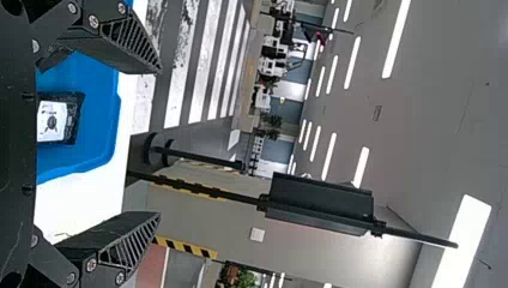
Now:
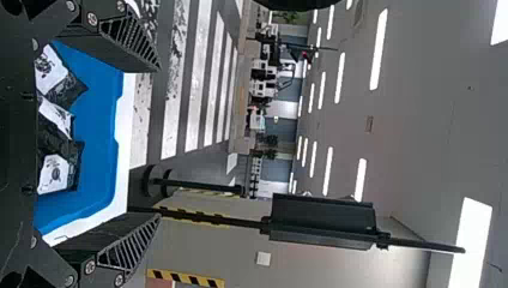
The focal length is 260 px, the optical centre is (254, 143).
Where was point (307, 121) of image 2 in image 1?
[313, 105]
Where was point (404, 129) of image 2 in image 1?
[412, 121]
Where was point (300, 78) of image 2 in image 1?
[310, 60]
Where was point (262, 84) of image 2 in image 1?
[272, 62]
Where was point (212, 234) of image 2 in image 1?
[209, 206]
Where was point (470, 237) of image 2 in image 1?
[464, 232]
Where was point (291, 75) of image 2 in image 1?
[302, 55]
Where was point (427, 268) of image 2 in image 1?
[416, 259]
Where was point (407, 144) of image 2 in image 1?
[413, 137]
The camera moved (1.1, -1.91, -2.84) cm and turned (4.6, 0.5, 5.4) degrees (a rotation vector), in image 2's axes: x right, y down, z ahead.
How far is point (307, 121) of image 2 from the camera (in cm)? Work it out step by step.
Match in image 1: (313, 105)
Lens distortion: small
With the camera's turn undone = (313, 105) rotated by (-4.6, -0.5, -5.4) degrees = (307, 121)
Disparity in x = 307 − 307 = 0 px, too small to triangulate
Depth by eye ≈ 986.9 cm
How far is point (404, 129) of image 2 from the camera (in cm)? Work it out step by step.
Match in image 1: (412, 121)
Lens distortion: small
With the camera's turn undone = (412, 121) rotated by (-4.6, -0.5, -5.4) degrees = (406, 127)
Disparity in x = 406 − 404 = 2 px, too small to triangulate
Depth by eye ≈ 321.2 cm
